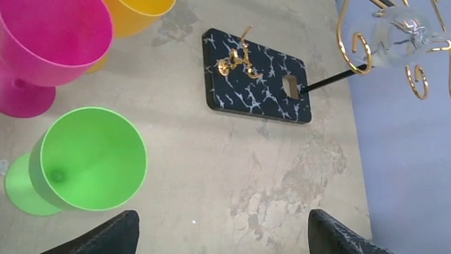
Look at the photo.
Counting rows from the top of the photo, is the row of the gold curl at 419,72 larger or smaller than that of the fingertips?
Smaller.
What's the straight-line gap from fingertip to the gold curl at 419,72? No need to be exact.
40cm.
